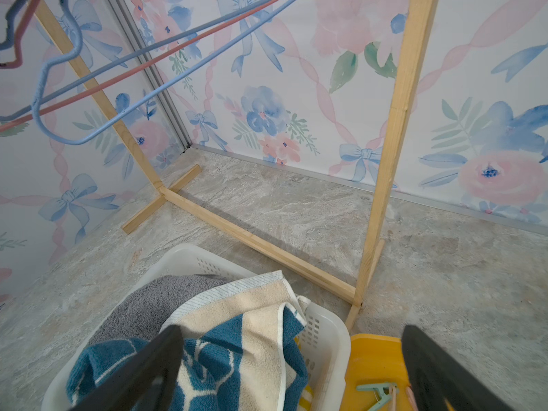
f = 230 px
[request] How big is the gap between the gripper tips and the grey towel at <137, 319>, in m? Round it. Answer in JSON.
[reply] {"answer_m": 0.31}
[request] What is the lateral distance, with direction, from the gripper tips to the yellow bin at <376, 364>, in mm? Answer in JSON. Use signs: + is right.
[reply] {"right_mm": 126}
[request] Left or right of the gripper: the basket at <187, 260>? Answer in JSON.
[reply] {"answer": "left"}
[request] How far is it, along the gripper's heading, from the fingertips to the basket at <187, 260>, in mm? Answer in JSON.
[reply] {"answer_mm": 280}
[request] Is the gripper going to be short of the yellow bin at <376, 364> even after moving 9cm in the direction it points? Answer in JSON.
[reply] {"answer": true}
